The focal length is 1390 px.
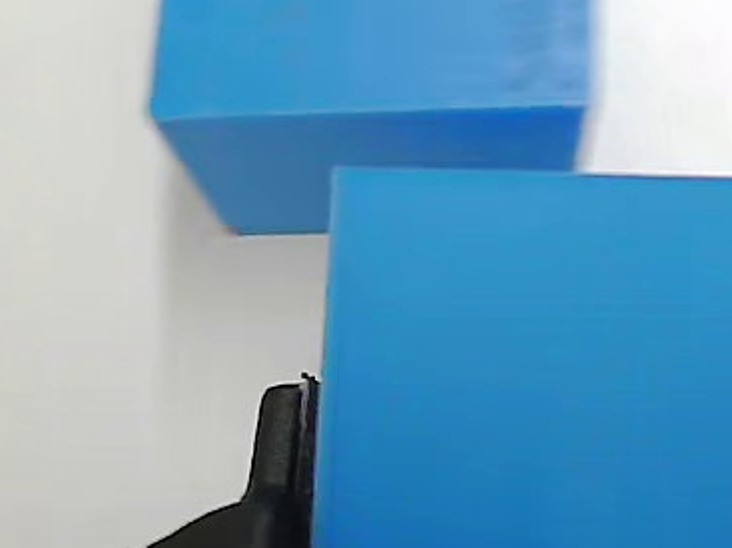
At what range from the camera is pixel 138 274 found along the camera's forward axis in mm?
186

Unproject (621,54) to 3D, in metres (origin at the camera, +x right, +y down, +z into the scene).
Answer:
(0.035, -0.030, 0.186)

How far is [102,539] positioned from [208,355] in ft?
0.096

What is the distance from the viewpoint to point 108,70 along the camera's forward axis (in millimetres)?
193

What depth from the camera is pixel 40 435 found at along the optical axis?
0.182 meters

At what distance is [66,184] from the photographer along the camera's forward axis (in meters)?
0.190

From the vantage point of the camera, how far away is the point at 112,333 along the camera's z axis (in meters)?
0.184

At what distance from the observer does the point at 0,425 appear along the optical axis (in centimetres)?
18.3

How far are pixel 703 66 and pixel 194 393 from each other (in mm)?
83

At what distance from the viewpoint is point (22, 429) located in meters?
0.182

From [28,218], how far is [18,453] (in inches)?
1.31

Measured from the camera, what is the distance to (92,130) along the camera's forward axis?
7.54 inches

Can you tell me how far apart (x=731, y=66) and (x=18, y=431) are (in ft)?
0.364

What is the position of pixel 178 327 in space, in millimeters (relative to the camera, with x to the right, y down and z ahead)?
(-25, 7, 184)

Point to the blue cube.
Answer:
(635,413)
